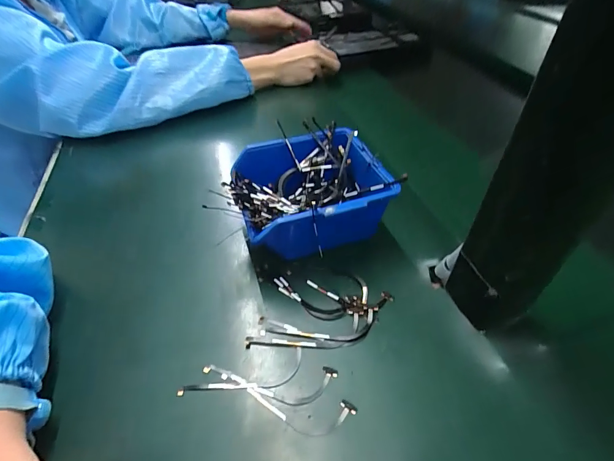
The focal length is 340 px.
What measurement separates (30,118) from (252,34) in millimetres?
471

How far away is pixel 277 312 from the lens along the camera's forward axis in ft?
0.87

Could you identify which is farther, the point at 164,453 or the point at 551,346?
the point at 551,346

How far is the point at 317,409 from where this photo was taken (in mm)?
215

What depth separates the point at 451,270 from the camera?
26.3cm

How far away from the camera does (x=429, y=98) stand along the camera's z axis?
0.68 m

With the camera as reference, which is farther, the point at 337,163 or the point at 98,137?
the point at 98,137

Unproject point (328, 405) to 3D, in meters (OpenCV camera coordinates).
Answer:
(0.014, 0.110, 0.216)

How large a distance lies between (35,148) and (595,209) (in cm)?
72.2

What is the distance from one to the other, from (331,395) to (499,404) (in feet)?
0.34

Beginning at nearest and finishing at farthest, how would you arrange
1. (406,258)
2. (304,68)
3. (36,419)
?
(36,419), (406,258), (304,68)

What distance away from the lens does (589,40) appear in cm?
14.0

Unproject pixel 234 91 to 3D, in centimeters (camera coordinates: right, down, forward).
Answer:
(-10.6, -20.6, 51.0)

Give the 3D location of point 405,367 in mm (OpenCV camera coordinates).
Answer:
(66, 92, 232)

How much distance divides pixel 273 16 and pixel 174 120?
0.36m

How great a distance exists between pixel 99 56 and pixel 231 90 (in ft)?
0.57

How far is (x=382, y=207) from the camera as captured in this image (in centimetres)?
28.1

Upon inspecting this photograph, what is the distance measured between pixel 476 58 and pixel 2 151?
88.1 centimetres

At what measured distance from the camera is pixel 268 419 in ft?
0.69

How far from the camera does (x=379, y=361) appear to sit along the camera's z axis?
235 mm

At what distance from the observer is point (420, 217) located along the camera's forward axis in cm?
69.0

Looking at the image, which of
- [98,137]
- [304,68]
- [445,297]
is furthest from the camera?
[304,68]

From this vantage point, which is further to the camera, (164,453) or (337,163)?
(337,163)
